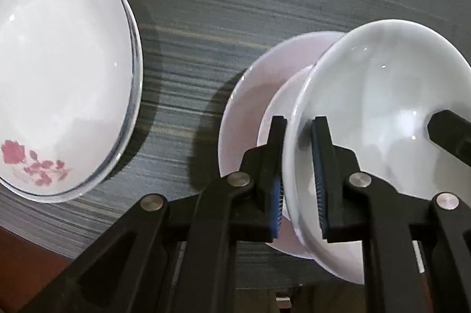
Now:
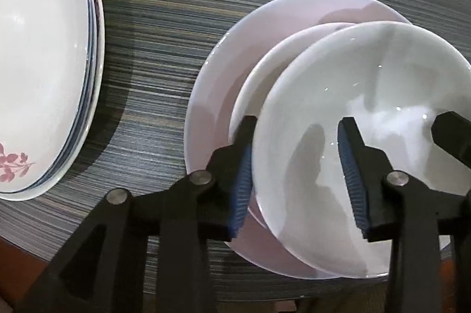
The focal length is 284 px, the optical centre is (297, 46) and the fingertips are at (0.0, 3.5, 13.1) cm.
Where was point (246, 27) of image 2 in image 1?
[266, 59]
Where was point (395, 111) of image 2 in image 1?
[396, 112]
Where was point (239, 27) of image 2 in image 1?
[260, 59]
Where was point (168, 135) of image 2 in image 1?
[193, 145]
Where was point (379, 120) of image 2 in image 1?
[381, 122]
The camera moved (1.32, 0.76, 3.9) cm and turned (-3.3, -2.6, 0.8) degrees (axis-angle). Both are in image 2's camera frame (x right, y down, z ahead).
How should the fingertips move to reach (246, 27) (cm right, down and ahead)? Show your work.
Same point in image 1: (266, 59)
Lens distortion: small
With the camera's turn undone = (266, 59) rotated by (3.3, 2.6, -0.8) degrees = (279, 43)
Disparity in x = 279 - 246 = 33 px
Pixels from centre = 279 - 297 = -18 px
Depth = (focal length * move right - pixels from centre * move ahead) / disparity = (284 * 1.32 - (-18) * 3.9) / 33 = (374.88 - (-70.2)) / 33 = 445.08 / 33 = 13.5 cm
Right of the camera = (x - centre x) * depth / focal length = (246 - 297) * 13.5 / 284 = -2.4 cm
Down from the camera = (y - centre y) * depth / focal length = (27 - 46) * 13.5 / 284 = -0.9 cm
From the fingertips = (right, down, depth) - fingertips = (-2.4, -0.9, 13.5) - (0.0, 3.5, 13.1) = (-2.4, -4.4, 0.4) cm
Would closing now pinch that exact spot? no
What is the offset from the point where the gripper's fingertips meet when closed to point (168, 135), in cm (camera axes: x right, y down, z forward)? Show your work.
Same point in image 1: (193, 145)
Lens distortion: too large to triangulate
Depth: about 15.7 cm
Right of the camera: about -8.0 cm
Down from the camera: about 5.5 cm
From the fingertips = (right, down, depth) - fingertips = (-8.0, 5.5, 15.7) - (0.0, 3.5, 13.1) = (-8.0, 2.0, 2.6) cm
Would closing now pinch that exact spot? no
